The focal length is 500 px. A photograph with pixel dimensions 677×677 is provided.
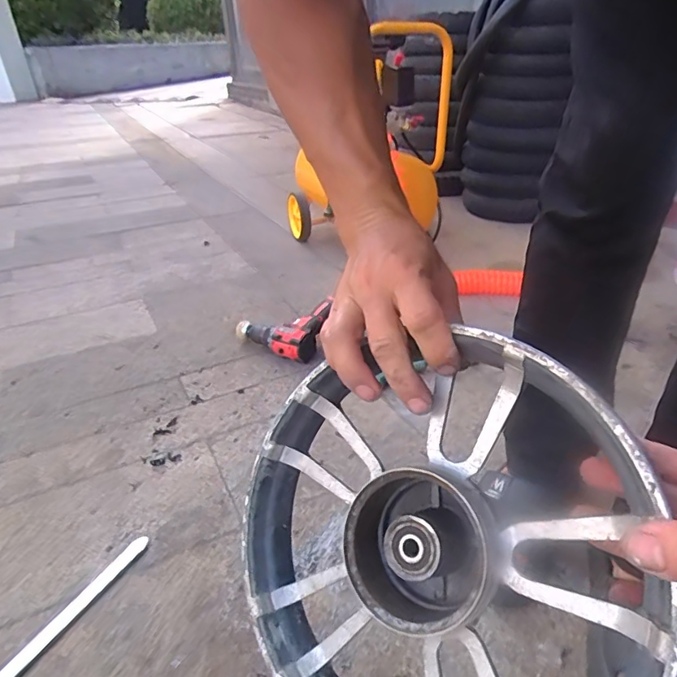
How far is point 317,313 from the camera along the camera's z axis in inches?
38.98

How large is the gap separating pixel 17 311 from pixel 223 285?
0.45 m

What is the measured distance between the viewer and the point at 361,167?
1.152 ft

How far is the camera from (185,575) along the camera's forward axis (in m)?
0.57

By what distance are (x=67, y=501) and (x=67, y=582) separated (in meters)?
0.14

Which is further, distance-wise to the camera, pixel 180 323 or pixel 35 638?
pixel 180 323

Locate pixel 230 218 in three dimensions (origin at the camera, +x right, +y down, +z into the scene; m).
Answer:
(-0.347, -0.383, 1.660)

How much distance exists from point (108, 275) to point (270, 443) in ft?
3.70

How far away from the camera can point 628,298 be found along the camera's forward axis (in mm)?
493

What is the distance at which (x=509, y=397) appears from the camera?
290 mm

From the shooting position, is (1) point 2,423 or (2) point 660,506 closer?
(2) point 660,506

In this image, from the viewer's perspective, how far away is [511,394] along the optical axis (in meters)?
0.29

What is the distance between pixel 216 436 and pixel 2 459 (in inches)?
12.27

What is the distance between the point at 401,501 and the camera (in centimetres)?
33.1

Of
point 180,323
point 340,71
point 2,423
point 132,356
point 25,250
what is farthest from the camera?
point 25,250

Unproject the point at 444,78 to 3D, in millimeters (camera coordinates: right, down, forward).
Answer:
(226, -548, 1091)

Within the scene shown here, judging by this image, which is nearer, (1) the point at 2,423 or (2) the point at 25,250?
(1) the point at 2,423

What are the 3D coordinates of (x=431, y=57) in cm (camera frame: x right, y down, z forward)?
(20.1, -59.4, 109.7)

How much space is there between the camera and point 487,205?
1675 millimetres

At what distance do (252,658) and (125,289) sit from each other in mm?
980

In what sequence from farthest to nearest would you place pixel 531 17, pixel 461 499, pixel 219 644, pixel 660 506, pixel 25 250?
pixel 25 250 → pixel 531 17 → pixel 219 644 → pixel 461 499 → pixel 660 506

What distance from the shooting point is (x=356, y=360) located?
0.30m

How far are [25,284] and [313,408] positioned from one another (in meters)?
1.20
